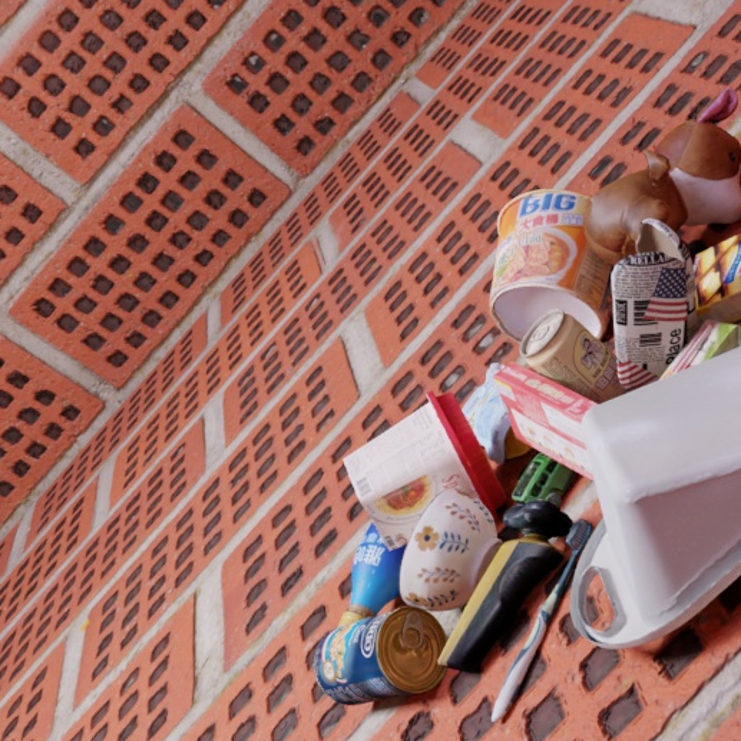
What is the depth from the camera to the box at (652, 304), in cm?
112.0
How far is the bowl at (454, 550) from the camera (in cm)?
117.9
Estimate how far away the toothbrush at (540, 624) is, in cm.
108.0
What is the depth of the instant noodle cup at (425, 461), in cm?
126.2
